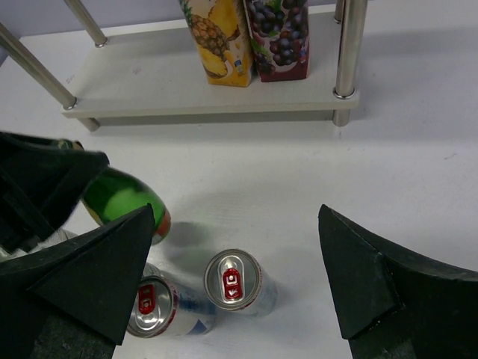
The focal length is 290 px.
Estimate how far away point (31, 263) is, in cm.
7.7
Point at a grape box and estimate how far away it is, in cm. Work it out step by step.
Pixel: (278, 22)
Opposite edges: (251, 41), (308, 37)
Size in pixels = sqrt((308 - 251)**2 + (41 - 37)**2) = 57 px
Real size ~ 7.5 cm
Depth = focal length * real size / size in pixels = 290 * 7.5 / 57 = 38.2 cm
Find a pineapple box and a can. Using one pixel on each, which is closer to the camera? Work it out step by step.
Pineapple box: at (216, 22), depth ~ 35.5 cm
Can: at (237, 286), depth ~ 25.1 cm
Comparison: 25.1 < 35.5
Answer: can
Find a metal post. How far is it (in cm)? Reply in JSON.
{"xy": [84, 15], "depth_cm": 52.9}
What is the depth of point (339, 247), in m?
0.112
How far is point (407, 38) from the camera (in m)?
0.515
